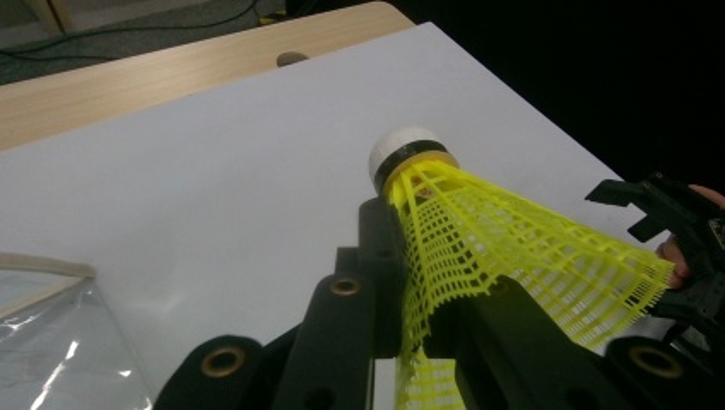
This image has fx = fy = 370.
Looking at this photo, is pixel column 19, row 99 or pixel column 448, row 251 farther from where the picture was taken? pixel column 19, row 99
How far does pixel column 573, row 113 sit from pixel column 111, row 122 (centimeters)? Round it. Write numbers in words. eighty-nine centimetres
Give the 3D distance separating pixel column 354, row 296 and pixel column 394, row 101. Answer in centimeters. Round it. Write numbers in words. forty-three centimetres
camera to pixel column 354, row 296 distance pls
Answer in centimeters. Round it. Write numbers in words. seven centimetres
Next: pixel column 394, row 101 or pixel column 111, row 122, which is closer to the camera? pixel column 111, row 122
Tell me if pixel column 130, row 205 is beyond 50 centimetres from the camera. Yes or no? no
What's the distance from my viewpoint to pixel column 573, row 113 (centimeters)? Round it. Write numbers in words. eighty-five centimetres
